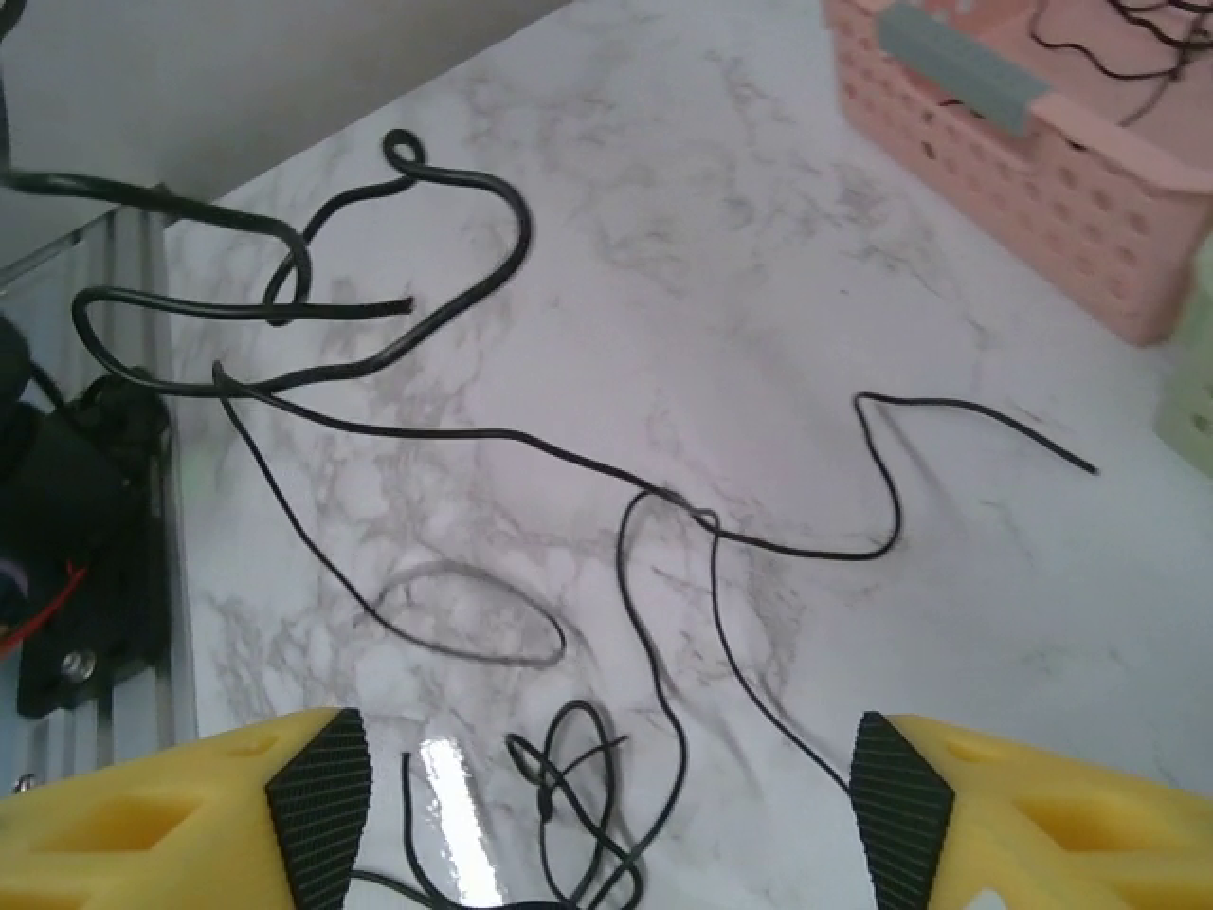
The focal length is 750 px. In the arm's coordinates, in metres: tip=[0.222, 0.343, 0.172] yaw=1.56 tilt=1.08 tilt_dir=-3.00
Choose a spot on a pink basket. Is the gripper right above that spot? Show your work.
Pink basket: pixel (1102, 203)
Going straight down, the gripper lands at: (759, 877)
Error right in the picture ≈ 0.138 m
Error up in the picture ≈ 0.183 m
Picture right, in the arm's axes = (cos(yaw), sin(yaw)) = (cos(1.56), sin(1.56)) = (0.011, 1.000)
Picture up, in the arm's axes = (-sin(yaw), cos(yaw)) = (-1.000, 0.011)
Move = error right × picture right + error up × picture up = 0.138 × (0.011, 1.000) + 0.183 × (-1.000, 0.011) = (-0.181, 0.140) m
Goal = tip + move = (0.222, 0.343) + (-0.181, 0.140) = (0.041, 0.483) m
Length of the move = √((-0.181)² + 0.140²) = 0.229 m
Lined up (within 0.02 m)? 0.229 ≥ 0.02, so no
